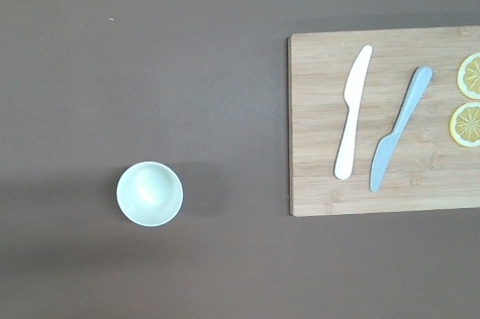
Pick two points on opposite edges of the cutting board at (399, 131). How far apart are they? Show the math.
Physical span ≈ 23.9 cm
Opposite edges: (396, 29), (403, 210)
Span in the image = √((403 − 396)² + (210 − 29)²) = 181 px
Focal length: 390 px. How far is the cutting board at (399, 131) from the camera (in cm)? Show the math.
Distance from the camera = focal length × physical span / span in the image = 390 × 23.9 / 181 = 51.5 cm
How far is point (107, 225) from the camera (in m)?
0.540
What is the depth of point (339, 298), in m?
0.562
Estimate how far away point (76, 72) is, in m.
0.510
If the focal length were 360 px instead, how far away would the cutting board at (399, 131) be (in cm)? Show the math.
Distance from the camera = focal length × physical span / span in the image = 360 × 23.9 / 181 = 47.5 cm
